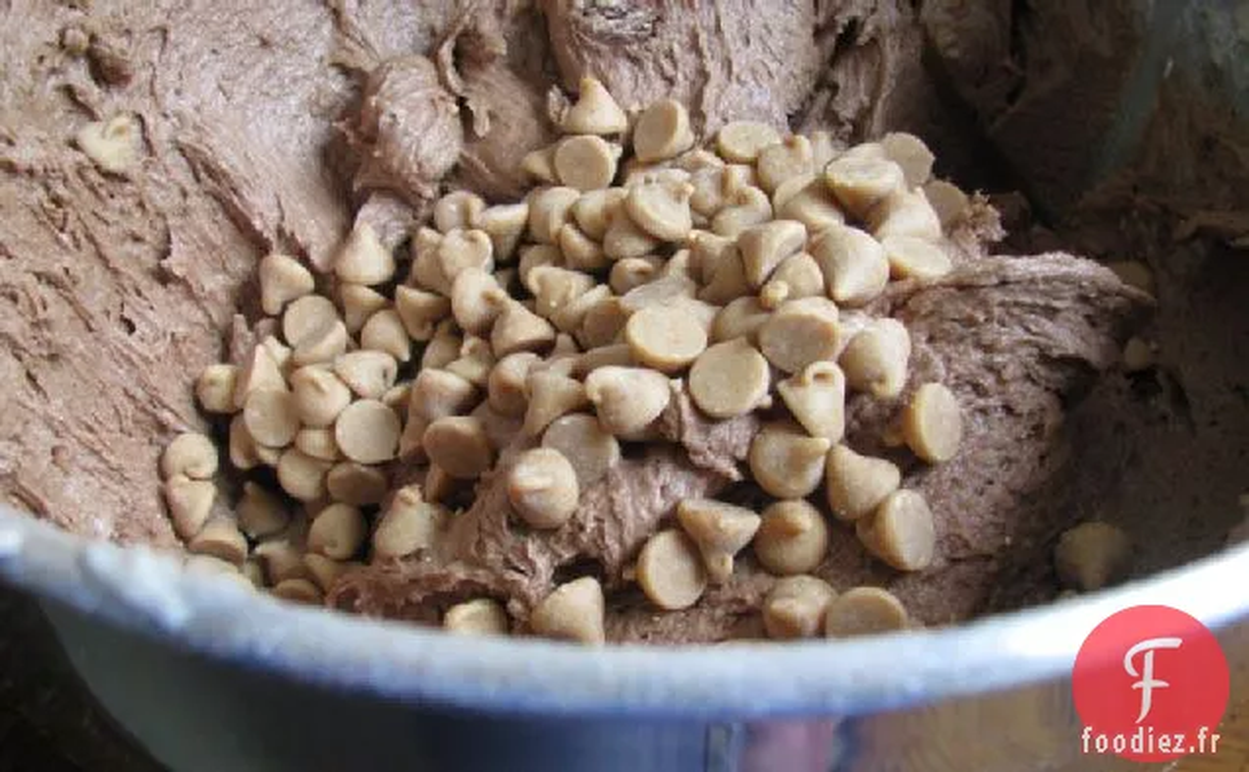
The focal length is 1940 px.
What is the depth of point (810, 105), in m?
0.359
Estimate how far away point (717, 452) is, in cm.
27.0
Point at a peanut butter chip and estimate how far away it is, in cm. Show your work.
Position in the image: (717, 533)
Opposite edges: (696, 499), (731, 572)
Apparent span = √((731 - 696)² + (572 - 499)²) = 81 px
Real span ≈ 1.1 cm
Distance from the camera = focal length · real span / apparent span = 1940 · 1.1 / 81 = 26.3 cm
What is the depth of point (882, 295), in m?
0.290
